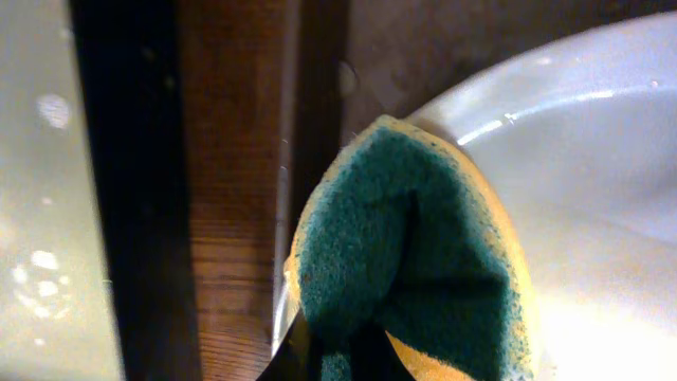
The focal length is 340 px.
Pixel (x=65, y=316) or pixel (x=500, y=160), which one's closer?
The closer one is pixel (x=500, y=160).

Which one's nearer, pixel (x=151, y=258) or pixel (x=651, y=100)?
I'd say pixel (x=651, y=100).

Depth reading at pixel (x=476, y=275) in cm? Roughly is fine.
It's 9 centimeters away.

